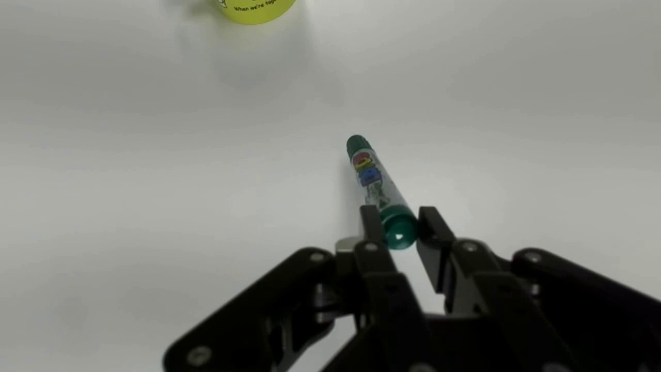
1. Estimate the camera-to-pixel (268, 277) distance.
11.0 centimeters
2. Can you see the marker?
Yes
